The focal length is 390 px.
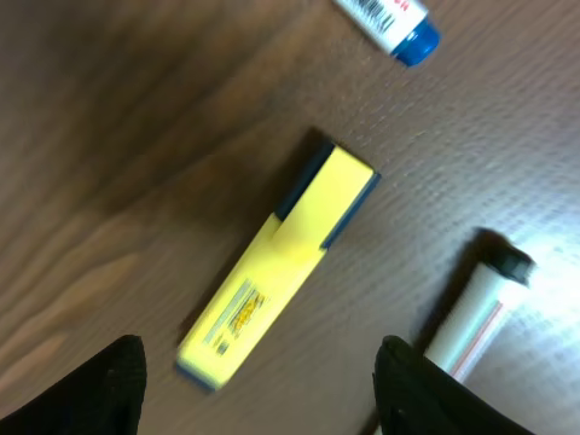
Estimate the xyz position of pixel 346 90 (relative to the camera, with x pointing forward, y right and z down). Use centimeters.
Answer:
(14.3, 2.0, -4.6)

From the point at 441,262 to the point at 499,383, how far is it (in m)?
0.057

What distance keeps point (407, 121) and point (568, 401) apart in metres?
0.128

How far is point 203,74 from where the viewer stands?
14.6 cm

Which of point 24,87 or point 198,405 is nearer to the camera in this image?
point 24,87

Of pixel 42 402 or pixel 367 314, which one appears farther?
pixel 367 314

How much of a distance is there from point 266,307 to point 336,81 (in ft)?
0.289

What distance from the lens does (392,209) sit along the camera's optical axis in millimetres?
151

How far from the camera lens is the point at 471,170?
0.476 feet

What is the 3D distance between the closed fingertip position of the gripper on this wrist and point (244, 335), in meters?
0.064

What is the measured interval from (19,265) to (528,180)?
0.715ft

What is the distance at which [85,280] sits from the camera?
0.174m

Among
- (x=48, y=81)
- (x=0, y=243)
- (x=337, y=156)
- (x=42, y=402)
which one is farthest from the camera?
(x=0, y=243)

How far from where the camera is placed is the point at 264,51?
142 millimetres

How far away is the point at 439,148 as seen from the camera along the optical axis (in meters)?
0.144

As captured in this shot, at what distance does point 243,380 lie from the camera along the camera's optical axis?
0.583 feet

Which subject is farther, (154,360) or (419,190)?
(154,360)

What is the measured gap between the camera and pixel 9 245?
174 mm

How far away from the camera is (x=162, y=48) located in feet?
0.476

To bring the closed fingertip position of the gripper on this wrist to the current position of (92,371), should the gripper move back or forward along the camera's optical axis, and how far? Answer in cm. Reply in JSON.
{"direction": "back", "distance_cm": 2.5}

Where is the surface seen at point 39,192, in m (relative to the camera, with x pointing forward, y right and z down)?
(0.166, -0.112, -0.011)

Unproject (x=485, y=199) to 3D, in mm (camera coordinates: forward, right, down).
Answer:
(147, 70, -6)

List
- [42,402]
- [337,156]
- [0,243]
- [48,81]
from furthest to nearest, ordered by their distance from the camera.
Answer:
[0,243] → [48,81] → [337,156] → [42,402]

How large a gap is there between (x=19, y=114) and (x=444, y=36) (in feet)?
0.555

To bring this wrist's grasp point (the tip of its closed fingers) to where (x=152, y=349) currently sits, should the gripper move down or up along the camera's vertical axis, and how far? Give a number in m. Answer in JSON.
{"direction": "down", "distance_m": 0.028}

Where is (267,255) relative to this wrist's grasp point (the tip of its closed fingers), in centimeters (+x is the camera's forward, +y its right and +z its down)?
(5.0, 0.1, -2.0)

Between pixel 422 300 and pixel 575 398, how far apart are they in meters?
0.071
